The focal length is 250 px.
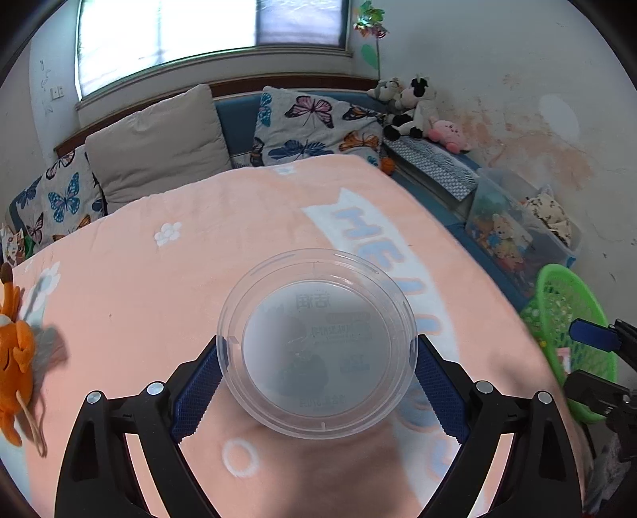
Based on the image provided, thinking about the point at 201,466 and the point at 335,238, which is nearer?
the point at 201,466

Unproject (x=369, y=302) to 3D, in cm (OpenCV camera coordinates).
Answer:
(2.6, 1.6, 12.3)

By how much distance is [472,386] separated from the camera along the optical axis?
0.217 feet

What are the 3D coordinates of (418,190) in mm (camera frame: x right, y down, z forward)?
(448, -359, 986)

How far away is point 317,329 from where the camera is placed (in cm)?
11.4

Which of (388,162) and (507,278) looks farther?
(388,162)

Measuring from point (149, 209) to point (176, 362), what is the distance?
26.1 cm

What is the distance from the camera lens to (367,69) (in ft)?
3.98

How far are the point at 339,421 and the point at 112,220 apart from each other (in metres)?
0.42

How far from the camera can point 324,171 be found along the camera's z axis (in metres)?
0.38

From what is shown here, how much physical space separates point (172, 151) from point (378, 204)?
0.84 m

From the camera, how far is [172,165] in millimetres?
755

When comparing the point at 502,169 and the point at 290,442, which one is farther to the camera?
the point at 502,169

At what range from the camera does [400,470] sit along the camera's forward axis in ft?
0.40

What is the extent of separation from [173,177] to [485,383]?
102.7 cm

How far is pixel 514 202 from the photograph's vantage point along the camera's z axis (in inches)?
20.86

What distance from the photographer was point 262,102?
836mm
